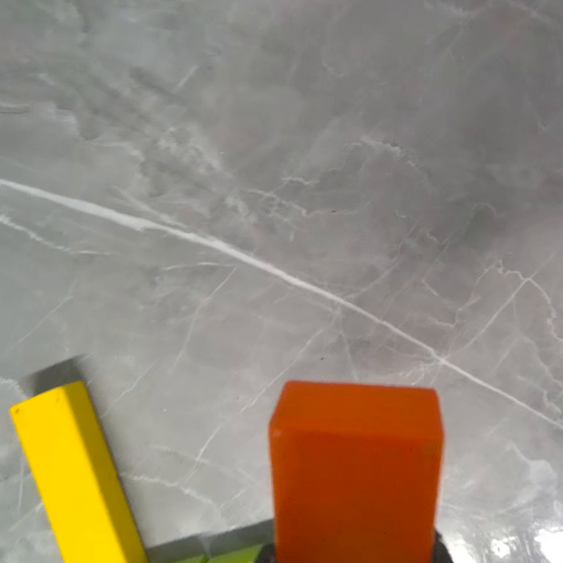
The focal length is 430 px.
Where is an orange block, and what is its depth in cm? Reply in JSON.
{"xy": [356, 440], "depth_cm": 7.0}
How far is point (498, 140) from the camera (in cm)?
18.9
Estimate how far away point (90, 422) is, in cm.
20.8
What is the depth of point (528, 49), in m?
0.186
